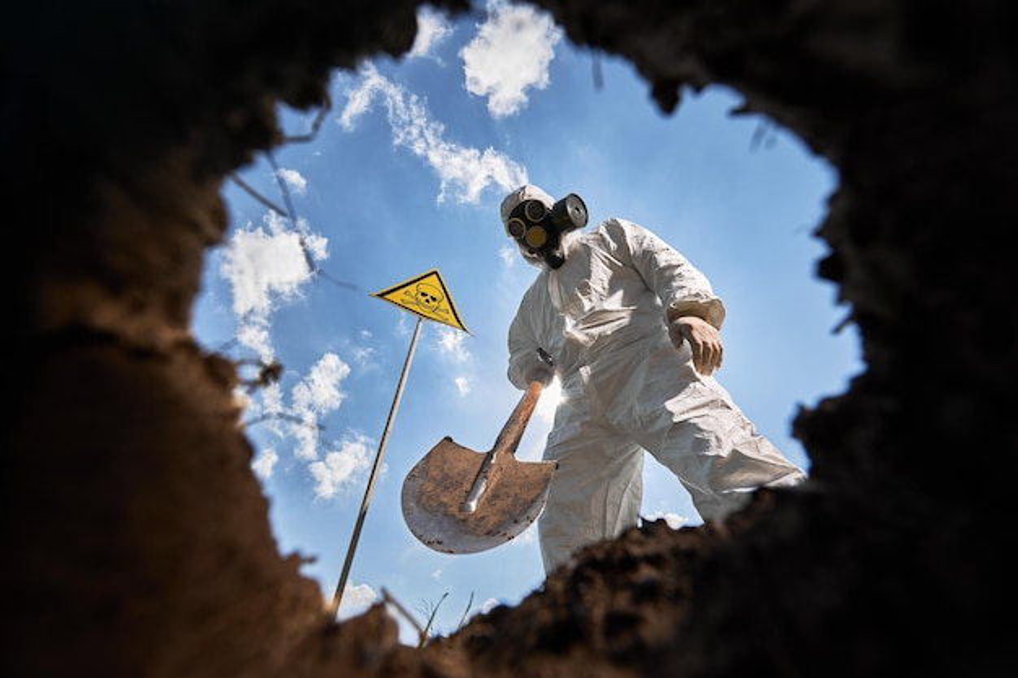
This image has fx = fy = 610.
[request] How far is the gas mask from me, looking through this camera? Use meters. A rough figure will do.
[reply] 2.0
